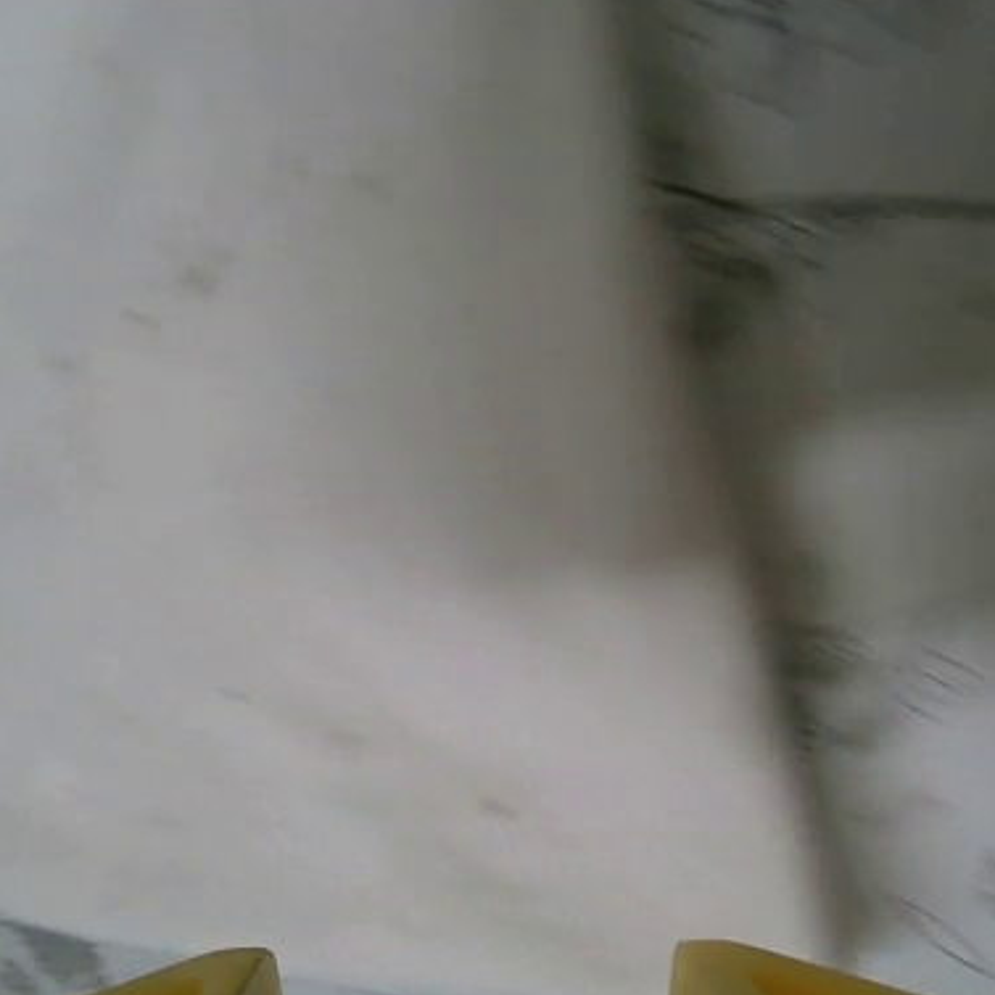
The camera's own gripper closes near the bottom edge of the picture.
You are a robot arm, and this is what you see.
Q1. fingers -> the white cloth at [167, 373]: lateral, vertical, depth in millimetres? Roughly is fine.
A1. left by 49 mm, up by 34 mm and forward by 99 mm

